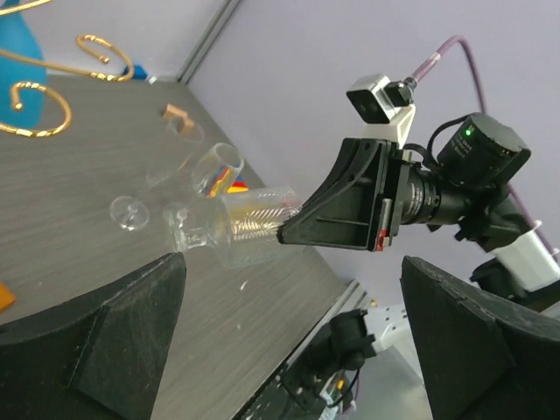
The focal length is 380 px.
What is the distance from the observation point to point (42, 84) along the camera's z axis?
391mm

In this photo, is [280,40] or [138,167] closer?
[138,167]

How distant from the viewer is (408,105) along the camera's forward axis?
1.107 feet

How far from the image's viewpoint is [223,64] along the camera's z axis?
1.012 meters

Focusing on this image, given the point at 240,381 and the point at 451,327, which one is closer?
the point at 451,327

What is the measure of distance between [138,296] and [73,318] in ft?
0.080

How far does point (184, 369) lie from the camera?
0.554m

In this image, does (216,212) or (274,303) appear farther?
(274,303)

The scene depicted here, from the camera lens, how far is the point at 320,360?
26.84 inches

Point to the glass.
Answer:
[242, 229]

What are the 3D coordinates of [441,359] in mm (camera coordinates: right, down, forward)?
(46, 42, 104)

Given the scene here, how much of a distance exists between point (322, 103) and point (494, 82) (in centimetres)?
36.9

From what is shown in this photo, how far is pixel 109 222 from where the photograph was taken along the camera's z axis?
24.74 inches

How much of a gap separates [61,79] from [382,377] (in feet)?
2.978

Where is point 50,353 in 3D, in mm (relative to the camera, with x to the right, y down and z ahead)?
(-41, 26, 70)

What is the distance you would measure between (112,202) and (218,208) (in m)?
0.408

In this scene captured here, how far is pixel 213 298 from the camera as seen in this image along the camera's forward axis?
665 mm

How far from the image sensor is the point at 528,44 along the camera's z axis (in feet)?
2.223
